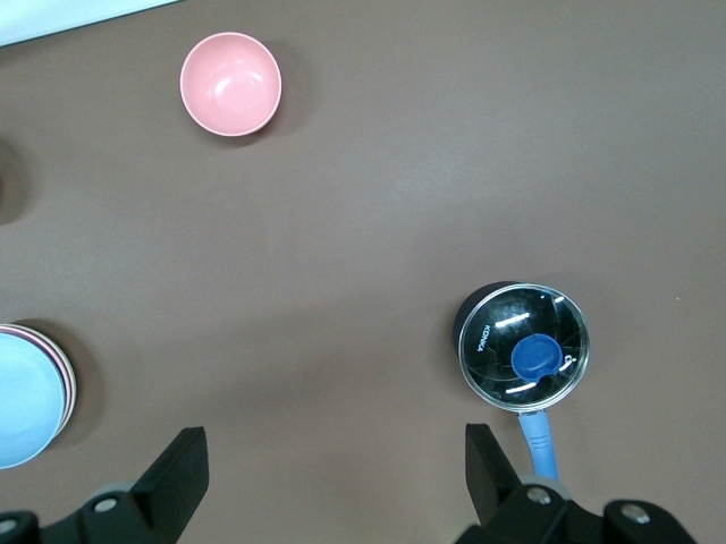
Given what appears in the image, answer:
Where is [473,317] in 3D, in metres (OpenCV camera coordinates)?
(0.141, 0.058, 0.575)

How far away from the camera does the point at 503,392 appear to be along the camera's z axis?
0.58m

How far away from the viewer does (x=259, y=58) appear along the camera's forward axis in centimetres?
61.6

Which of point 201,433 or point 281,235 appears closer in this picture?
point 201,433

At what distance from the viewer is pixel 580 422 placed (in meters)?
0.66

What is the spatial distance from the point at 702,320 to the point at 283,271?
24.70 inches

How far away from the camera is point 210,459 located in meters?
0.68

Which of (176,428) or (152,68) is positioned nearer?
(152,68)

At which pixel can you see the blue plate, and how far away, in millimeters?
(23,391), 642 millimeters

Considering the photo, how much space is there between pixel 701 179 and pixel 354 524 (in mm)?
732

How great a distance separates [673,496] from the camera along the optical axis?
67.1 cm

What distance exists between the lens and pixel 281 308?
0.66 m

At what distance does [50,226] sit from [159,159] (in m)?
0.20

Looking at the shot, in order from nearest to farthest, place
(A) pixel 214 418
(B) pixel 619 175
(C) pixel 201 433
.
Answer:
(C) pixel 201 433 → (B) pixel 619 175 → (A) pixel 214 418

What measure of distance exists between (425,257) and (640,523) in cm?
56.4

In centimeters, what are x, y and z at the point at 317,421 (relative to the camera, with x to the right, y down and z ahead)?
(-7.5, 22.6, 67.3)

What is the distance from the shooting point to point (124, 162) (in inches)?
25.54

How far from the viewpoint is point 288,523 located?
690 millimetres
